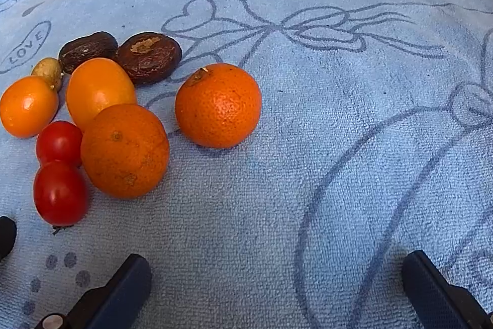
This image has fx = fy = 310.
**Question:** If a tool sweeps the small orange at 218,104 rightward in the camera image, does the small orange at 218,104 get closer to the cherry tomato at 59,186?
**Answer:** No

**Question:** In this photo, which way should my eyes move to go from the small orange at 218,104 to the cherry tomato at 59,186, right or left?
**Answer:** Left

